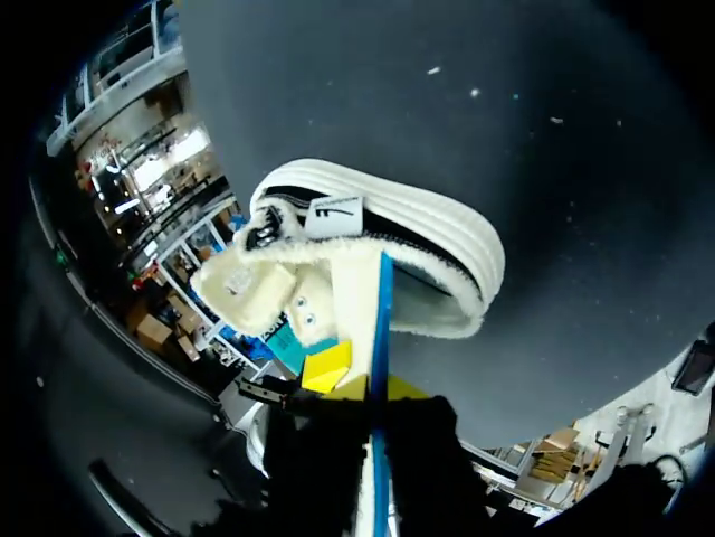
Say how much deeper the spot at column 234, row 437 sits than the shoe located at column 436, row 239. Report lengths in cm. Digits only. 296.4
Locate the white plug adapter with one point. Not found.
